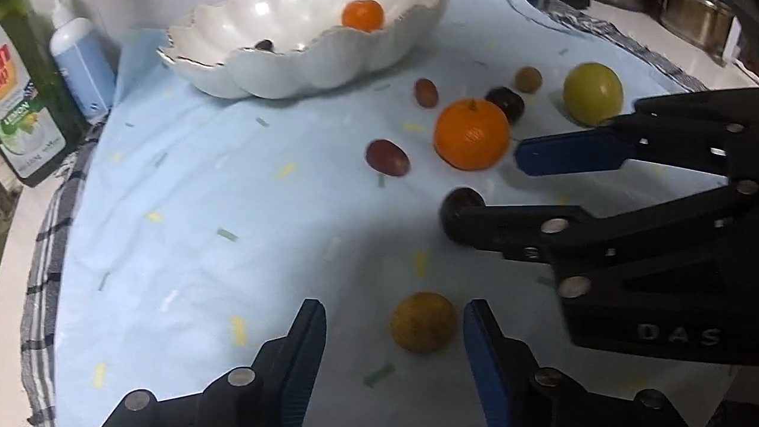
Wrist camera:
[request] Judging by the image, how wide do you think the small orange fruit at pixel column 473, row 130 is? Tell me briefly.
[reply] About 46 millimetres.
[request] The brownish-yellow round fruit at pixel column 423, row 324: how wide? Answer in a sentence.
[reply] It's about 27 millimetres across.
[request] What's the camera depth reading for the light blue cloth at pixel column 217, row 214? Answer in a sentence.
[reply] That's 211 millimetres.
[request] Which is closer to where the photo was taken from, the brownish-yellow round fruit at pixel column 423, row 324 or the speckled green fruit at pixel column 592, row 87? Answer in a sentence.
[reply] The brownish-yellow round fruit sits closer.
